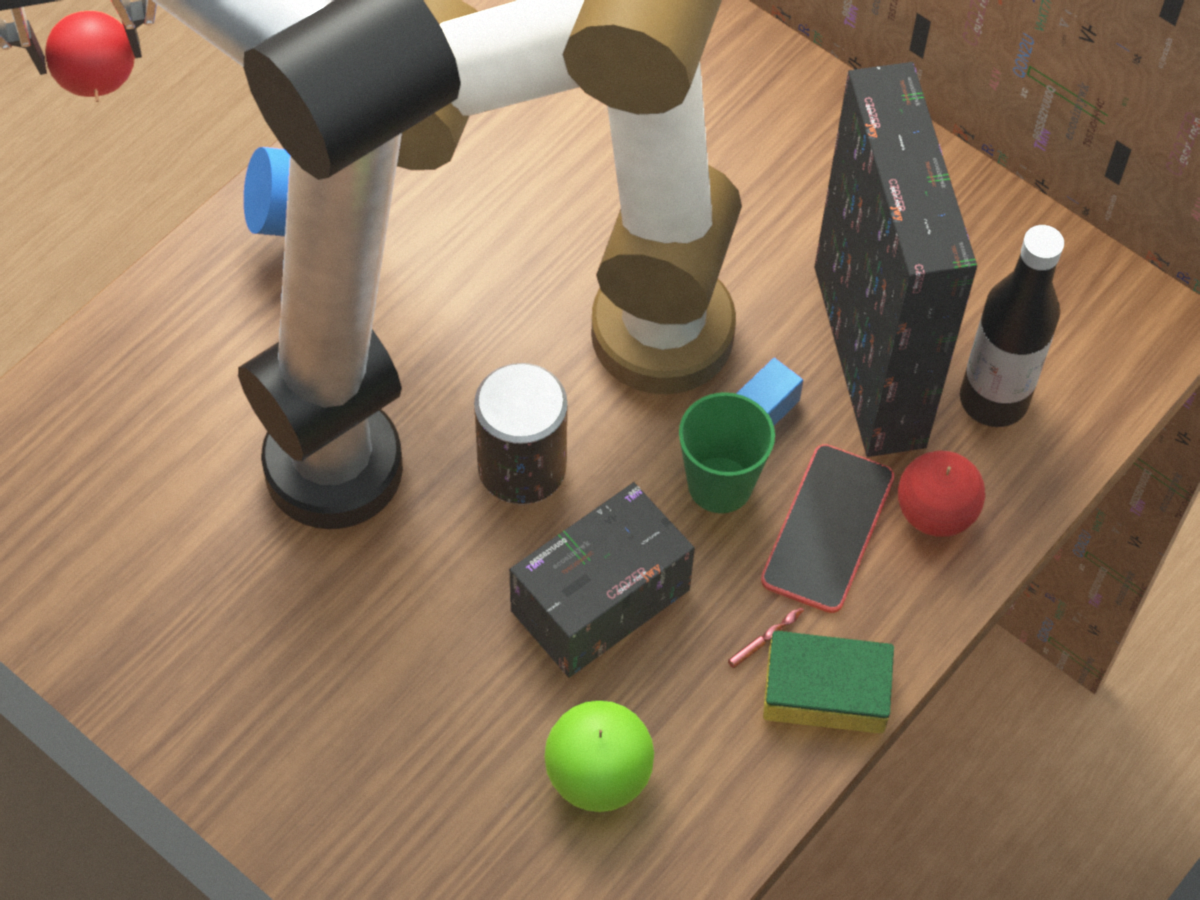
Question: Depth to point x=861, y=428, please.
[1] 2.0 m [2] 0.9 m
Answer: [1] 2.0 m

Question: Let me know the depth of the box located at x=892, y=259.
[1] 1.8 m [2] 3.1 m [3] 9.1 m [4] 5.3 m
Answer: [1] 1.8 m

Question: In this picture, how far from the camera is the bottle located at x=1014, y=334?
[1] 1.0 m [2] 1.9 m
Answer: [2] 1.9 m

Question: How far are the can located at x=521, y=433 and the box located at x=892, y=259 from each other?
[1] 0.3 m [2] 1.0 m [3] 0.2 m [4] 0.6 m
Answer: [1] 0.3 m

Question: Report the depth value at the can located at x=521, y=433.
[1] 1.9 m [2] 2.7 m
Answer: [1] 1.9 m

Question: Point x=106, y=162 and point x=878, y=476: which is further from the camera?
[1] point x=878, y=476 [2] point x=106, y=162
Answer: [2] point x=106, y=162

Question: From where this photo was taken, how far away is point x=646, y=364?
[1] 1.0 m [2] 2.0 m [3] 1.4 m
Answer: [2] 2.0 m

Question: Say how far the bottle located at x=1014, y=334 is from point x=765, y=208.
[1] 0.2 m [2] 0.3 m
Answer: [2] 0.3 m

